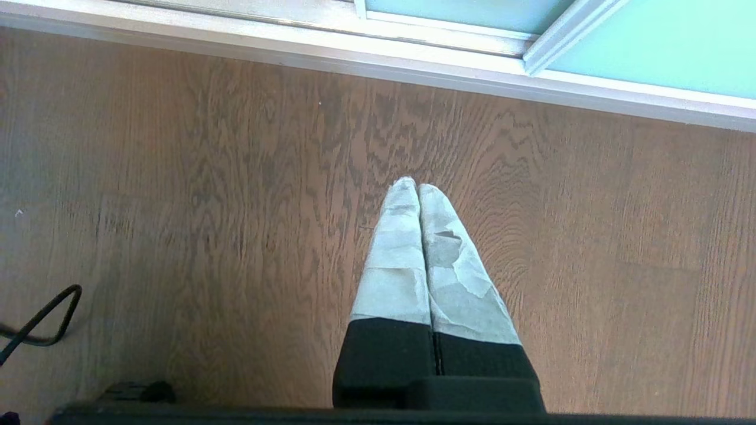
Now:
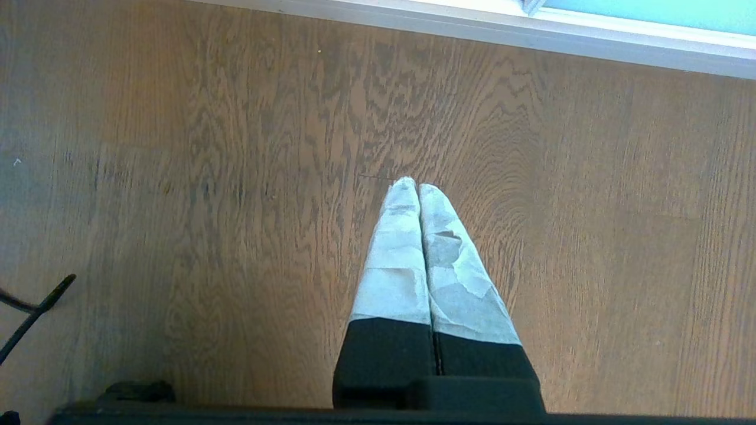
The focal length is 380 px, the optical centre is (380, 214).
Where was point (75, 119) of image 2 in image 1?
[76, 170]
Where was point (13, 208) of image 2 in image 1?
[15, 258]
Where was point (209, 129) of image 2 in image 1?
[210, 181]
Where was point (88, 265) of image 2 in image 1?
[89, 315]
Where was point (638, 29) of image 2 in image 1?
[639, 90]
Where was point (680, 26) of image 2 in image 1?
[680, 89]
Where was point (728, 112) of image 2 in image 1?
[728, 164]
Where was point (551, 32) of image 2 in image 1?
[553, 89]
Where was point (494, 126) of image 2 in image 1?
[494, 178]
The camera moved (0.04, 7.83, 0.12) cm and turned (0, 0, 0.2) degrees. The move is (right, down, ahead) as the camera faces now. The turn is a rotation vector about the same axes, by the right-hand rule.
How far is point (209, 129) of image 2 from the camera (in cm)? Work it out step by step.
Same point in image 1: (210, 181)
Lens distortion: small
With the camera's turn undone = (210, 181) rotated by (0, 0, -0.2) degrees = (210, 182)
Disparity in y = 182 - 129 = 53 px
Pixels from centre = 182 - 214 = -32 px
Depth = (focal length * move down - pixels from centre * move ahead) / disparity = (380 * 7.83 - (-32) * 0.12) / 53 = (2975.4 - (-3.84)) / 53 = 2979.24 / 53 = 56.2 cm
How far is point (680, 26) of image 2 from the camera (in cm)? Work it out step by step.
Same point in image 1: (680, 89)
Lens distortion: small
With the camera's turn undone = (680, 89) rotated by (0, 0, -0.2) degrees = (680, 88)
Disparity in y = 88 - 26 = 62 px
Pixels from centre = 88 - 214 = -126 px
Depth = (focal length * move down - pixels from centre * move ahead) / disparity = (380 * 7.83 - (-126) * 0.12) / 62 = (2975.4 - (-15.12)) / 62 = 2990.52 / 62 = 48.2 cm
